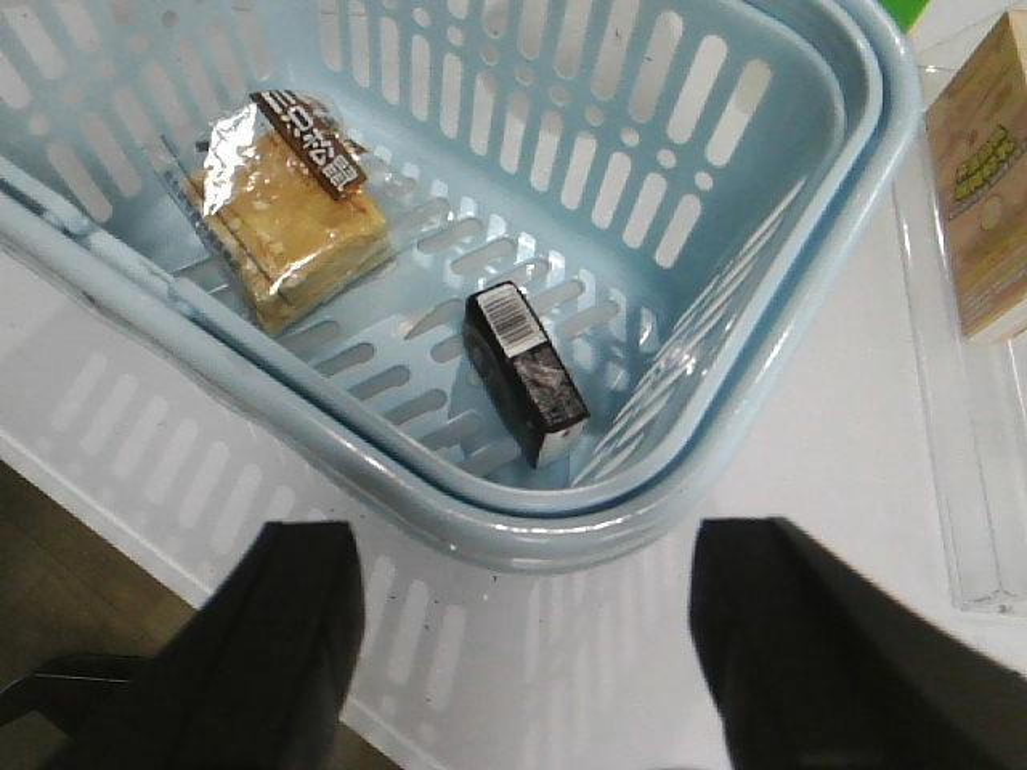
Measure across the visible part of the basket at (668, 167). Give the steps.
Actual size ≈ 20.1 cm
Edge pixels: (68, 284), (827, 284)
Size in the image = 827 − 68 = 759 px
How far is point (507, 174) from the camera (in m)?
0.419
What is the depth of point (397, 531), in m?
0.365
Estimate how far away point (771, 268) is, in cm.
21.9
